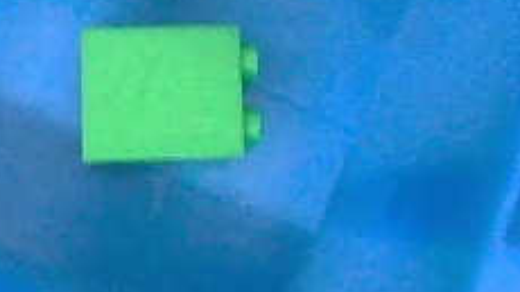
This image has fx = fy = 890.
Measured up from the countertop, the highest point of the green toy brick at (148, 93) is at 36mm.
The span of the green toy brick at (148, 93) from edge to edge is 37mm.
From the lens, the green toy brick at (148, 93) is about 209mm away.
